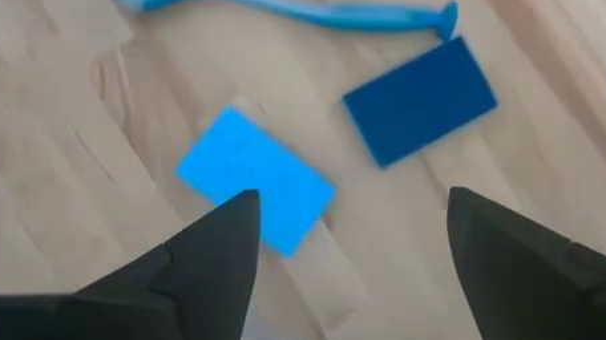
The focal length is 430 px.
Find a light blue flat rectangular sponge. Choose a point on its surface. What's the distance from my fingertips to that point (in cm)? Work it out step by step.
Where the fingertips would meet: pixel (358, 206), depth ~ 10.9 cm
Light blue flat rectangular sponge: pixel (254, 179), depth ~ 31.4 cm
Forward = object depth - fingertip depth = 31.4 - 10.9 = 20.5 cm
Right of the fingertips ~ -5.6 cm
Down from the fingertips ~ 1.6 cm
Distance = sqrt(forward**2 + right**2 + down**2) = sqrt(20.5**2 + (-5.6)**2 + 1.6**2) = 21.3 cm
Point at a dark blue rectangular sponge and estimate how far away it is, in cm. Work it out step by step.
Position in the image: (419, 101)
Edge pixels: (361, 133), (480, 69)
Size in pixels = sqrt((480 - 361)**2 + (133 - 69)**2) = 135 px
Real size ~ 10.4 cm
Depth = focal length * real size / size in pixels = 430 * 10.4 / 135 = 33.1 cm
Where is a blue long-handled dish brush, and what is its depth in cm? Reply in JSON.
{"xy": [360, 17], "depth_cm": 31.3}
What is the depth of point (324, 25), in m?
0.334
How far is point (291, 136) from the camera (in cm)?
33.0
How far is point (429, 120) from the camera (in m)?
0.324
